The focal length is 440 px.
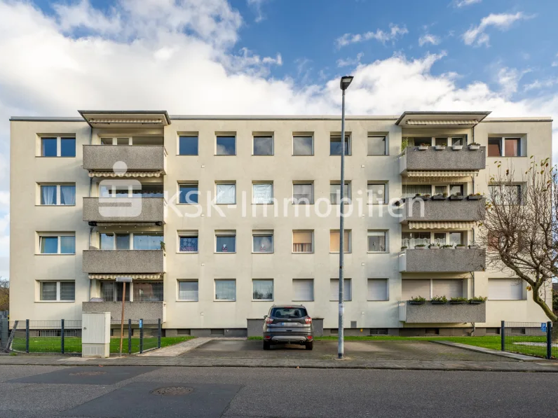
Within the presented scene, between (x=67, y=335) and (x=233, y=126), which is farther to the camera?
(x=233, y=126)

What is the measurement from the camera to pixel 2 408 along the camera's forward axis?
7760 mm

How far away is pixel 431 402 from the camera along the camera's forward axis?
8506 mm

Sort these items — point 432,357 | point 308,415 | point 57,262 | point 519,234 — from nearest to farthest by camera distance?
point 308,415, point 432,357, point 519,234, point 57,262

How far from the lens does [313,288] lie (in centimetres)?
2519

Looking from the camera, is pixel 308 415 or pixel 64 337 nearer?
pixel 308 415

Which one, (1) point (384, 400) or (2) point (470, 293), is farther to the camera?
(2) point (470, 293)

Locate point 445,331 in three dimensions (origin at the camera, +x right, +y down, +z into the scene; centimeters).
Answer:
(948, 699, 2515)

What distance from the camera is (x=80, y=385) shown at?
993 centimetres

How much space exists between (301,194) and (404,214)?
19.7 ft

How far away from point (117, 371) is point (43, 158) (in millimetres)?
18135

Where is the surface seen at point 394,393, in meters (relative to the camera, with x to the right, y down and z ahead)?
(2.42, 3.89, 9.25)

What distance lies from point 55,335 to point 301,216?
48.4 ft

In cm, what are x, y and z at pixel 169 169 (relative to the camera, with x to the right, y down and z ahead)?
(-649, -232, 2561)

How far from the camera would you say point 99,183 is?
25.6 meters

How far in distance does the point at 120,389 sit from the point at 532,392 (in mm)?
9032

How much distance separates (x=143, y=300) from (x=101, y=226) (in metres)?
5.01

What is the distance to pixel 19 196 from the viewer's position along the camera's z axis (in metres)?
25.2

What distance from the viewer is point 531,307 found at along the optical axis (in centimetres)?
2565

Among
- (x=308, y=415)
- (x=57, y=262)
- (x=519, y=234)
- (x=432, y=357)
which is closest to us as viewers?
(x=308, y=415)

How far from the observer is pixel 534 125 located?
86.7 ft

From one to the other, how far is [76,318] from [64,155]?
9676 mm

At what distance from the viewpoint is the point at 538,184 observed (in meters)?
20.1
